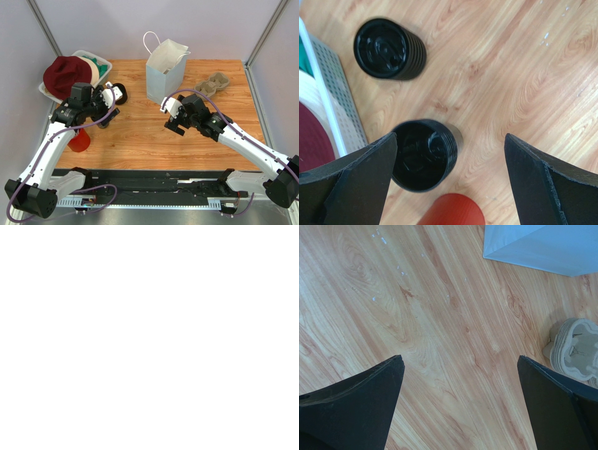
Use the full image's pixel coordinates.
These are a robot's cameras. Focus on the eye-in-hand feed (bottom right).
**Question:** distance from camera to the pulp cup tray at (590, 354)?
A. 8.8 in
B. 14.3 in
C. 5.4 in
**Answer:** B. 14.3 in

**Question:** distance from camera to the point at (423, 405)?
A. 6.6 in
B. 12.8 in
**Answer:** B. 12.8 in

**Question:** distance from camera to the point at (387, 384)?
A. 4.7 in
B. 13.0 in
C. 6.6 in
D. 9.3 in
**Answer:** A. 4.7 in

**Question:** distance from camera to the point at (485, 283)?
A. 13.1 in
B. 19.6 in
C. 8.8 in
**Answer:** A. 13.1 in

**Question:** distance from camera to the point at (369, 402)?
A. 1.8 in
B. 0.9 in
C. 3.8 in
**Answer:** C. 3.8 in

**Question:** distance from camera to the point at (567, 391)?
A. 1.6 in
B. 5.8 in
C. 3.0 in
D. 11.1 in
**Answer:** C. 3.0 in

